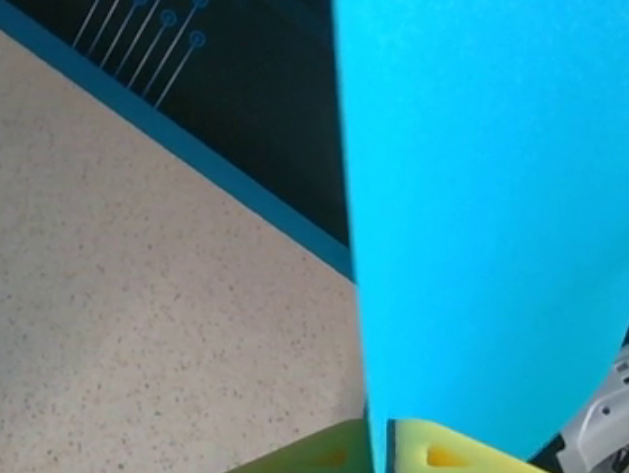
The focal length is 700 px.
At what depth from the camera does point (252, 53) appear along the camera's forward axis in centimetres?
74.9

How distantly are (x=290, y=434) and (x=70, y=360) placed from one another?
0.174 m

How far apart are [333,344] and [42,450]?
0.958 feet

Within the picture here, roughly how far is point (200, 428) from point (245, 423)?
0.040 metres

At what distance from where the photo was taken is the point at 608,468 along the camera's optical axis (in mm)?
782

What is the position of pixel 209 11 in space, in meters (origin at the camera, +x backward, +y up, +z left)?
(-0.741, 0.238, 0.110)

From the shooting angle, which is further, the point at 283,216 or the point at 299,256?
the point at 283,216

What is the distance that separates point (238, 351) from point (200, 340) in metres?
0.034

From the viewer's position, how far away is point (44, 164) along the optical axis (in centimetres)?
61.8

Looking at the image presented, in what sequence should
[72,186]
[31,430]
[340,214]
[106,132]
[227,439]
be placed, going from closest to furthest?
[31,430] < [227,439] < [72,186] < [106,132] < [340,214]

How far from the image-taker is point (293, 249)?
29.24 inches

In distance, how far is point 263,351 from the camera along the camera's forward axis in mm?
608

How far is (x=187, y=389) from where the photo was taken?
53.3 centimetres

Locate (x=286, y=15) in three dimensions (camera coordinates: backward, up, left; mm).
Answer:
(-721, 230, 28)

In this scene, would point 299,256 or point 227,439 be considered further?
point 299,256

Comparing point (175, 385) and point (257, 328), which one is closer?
point (175, 385)

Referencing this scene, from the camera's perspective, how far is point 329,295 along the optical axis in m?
0.722

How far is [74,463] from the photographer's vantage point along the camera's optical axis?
445 millimetres

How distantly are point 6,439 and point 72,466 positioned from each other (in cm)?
4.1

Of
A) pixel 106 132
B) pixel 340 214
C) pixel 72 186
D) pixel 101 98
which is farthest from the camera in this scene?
pixel 340 214

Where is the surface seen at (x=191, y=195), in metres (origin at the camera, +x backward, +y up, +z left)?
(-0.709, 0.042, 0.121)

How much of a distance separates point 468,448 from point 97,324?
482 mm

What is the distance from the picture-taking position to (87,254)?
571 millimetres
